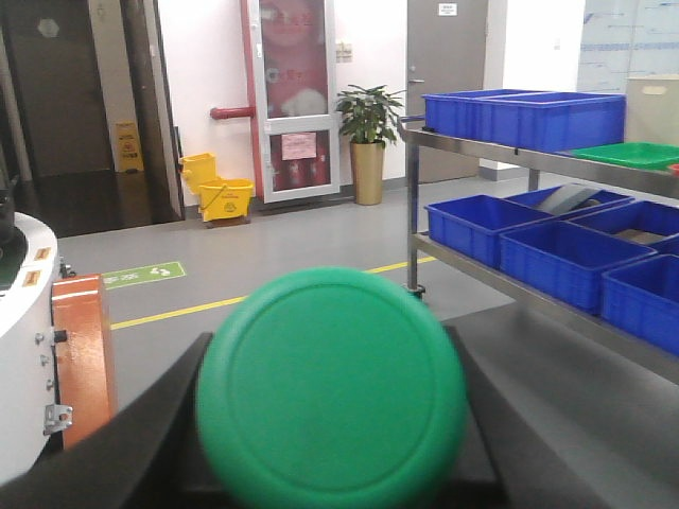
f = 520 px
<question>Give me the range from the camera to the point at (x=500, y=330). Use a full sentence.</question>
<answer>The estimated depth of the point at (x=500, y=330) from the camera is 237.5 centimetres.</answer>
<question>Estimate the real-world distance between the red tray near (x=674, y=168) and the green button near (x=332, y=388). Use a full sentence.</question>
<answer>The estimated distance from the green button near (x=332, y=388) to the red tray near (x=674, y=168) is 154.4 centimetres.</answer>
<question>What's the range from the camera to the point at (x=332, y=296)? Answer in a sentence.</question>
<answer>The distance between the camera and the point at (x=332, y=296) comes out to 8.7 centimetres.</answer>
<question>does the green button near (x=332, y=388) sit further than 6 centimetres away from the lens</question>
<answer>Yes</answer>
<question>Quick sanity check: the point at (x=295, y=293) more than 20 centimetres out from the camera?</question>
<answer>No</answer>
